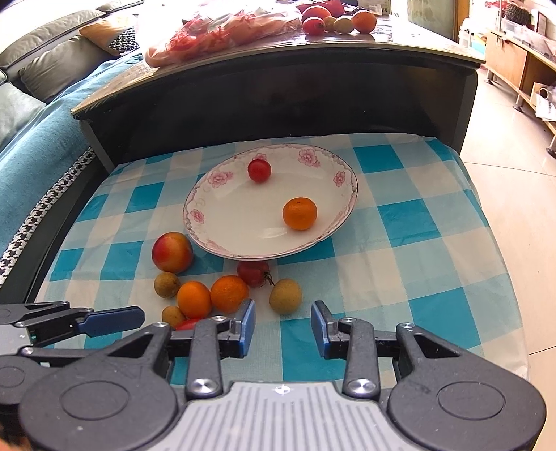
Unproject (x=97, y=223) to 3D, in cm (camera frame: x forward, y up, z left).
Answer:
(34.4, 0.8, 27.4)

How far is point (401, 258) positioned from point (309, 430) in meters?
0.220

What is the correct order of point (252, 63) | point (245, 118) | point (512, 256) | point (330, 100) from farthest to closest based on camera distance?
point (512, 256), point (245, 118), point (330, 100), point (252, 63)

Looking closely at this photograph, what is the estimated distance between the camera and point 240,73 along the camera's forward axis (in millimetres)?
308

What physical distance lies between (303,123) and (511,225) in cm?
62.2

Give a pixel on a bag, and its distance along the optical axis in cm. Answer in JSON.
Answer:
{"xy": [215, 36], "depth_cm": 28.8}

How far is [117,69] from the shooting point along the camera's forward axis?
0.533 metres

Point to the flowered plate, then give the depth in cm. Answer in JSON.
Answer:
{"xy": [221, 181], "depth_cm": 32.3}

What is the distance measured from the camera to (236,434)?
0.124 feet

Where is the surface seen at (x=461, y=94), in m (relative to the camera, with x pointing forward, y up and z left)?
(0.278, 0.189, -0.252)

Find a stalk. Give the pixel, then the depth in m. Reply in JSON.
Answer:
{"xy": [267, 277], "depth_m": 0.235}

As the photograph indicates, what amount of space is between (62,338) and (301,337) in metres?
0.183

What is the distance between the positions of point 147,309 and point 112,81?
0.459 meters

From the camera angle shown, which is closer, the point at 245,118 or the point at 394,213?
the point at 394,213

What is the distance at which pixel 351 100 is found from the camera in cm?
32.6

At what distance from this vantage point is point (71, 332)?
13.0 cm

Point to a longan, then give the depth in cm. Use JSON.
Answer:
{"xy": [285, 295], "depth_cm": 21.0}

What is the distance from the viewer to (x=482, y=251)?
0.208 m

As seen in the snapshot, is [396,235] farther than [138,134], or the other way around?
[138,134]

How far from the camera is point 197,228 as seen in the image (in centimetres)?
26.2

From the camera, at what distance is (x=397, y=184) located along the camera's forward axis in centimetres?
29.1
